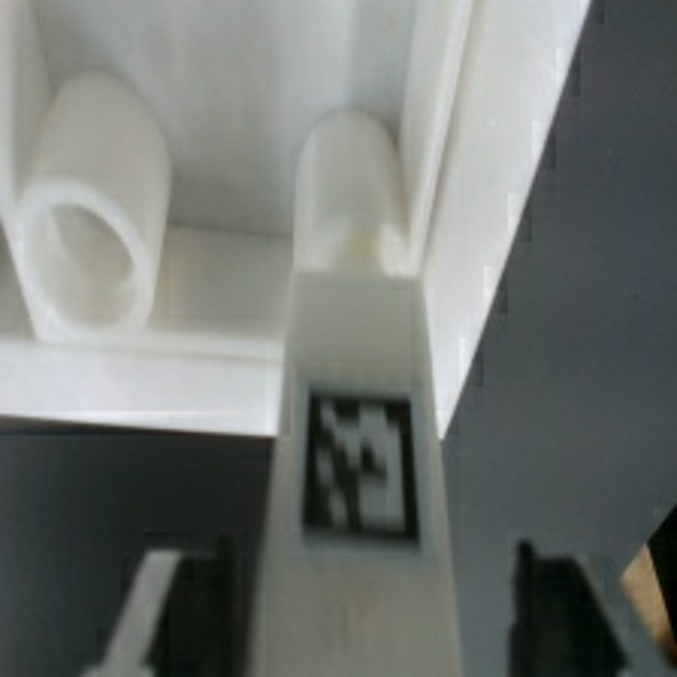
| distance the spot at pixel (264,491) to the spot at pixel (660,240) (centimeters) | 16.9 |
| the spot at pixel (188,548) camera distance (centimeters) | 24.3 |
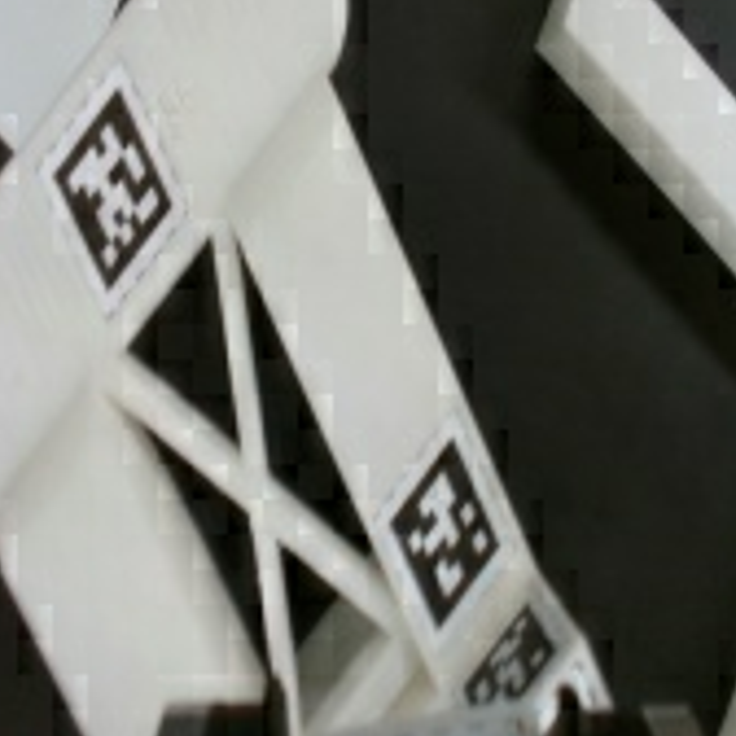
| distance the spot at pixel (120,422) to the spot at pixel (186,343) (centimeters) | 8.8 |
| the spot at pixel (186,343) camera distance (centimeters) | 26.0 |
